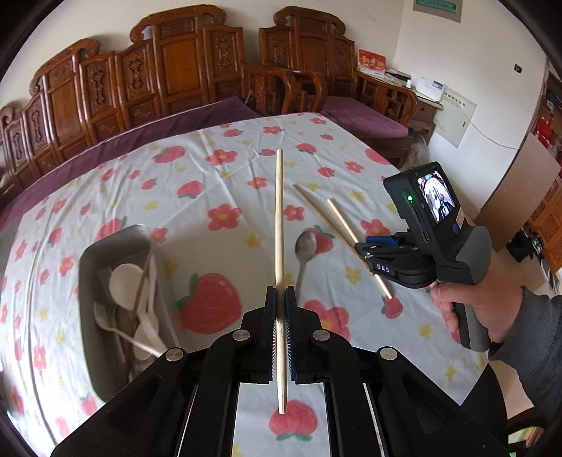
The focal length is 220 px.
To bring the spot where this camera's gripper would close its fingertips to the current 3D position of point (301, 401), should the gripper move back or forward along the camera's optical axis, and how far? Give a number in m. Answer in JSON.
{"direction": "forward", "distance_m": 0.049}

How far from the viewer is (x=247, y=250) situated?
0.29m

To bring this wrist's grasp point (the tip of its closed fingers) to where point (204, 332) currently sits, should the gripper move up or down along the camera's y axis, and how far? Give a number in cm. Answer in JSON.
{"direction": "down", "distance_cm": 7.1}

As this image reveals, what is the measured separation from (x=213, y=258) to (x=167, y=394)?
9.51 inches

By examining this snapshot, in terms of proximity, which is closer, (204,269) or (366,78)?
(204,269)

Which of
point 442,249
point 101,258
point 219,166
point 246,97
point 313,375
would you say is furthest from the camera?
point 246,97

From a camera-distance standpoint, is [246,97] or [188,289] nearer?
[188,289]

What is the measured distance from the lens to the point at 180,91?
33.24 inches

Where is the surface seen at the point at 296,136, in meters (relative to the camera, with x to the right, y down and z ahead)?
(0.040, -0.263, 0.510)

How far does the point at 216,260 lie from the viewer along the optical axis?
27.9cm

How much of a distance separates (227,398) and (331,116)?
101.6cm

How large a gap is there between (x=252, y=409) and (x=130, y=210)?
36.9 centimetres

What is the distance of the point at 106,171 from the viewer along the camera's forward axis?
39.9 centimetres

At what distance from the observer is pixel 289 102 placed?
0.65m

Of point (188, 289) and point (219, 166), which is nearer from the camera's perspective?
point (188, 289)

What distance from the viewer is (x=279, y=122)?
56.0 cm

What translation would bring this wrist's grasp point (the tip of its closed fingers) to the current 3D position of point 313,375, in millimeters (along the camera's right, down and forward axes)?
(12, 15, -64)

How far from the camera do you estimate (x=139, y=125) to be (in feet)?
2.74

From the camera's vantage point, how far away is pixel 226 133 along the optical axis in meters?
0.50

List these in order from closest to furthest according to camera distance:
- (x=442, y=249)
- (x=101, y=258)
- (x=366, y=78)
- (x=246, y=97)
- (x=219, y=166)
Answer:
1. (x=442, y=249)
2. (x=101, y=258)
3. (x=219, y=166)
4. (x=246, y=97)
5. (x=366, y=78)

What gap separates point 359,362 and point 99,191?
1.798 feet

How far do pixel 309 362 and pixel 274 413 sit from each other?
167 mm

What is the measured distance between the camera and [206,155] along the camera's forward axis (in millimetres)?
433

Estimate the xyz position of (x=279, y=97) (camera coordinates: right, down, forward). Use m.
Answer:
(-0.006, -0.555, 0.714)

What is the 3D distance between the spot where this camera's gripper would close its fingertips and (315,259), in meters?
0.17

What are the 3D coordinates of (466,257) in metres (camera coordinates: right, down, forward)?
(0.161, 0.016, 0.136)

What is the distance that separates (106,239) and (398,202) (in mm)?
346
